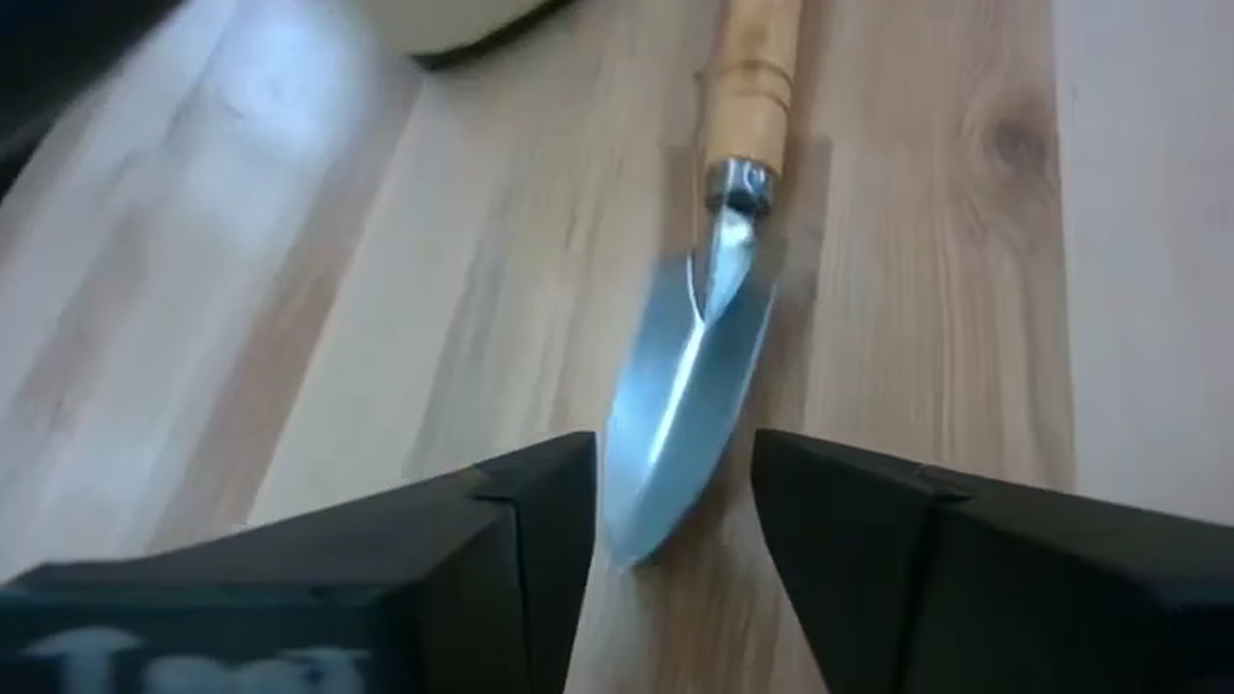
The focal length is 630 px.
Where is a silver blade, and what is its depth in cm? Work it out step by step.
Position in the image: (683, 384)
Edges: (621, 382), (736, 421)
Span in pixels = sqrt((736 - 621)^2 + (421 - 382)^2) = 121 px
True span: about 2.5 cm
Distance = focal length * true span / span in pixels = 630 * 2.5 / 121 = 13.0 cm
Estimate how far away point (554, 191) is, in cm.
16.9
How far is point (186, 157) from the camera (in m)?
0.243
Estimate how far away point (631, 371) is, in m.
0.130
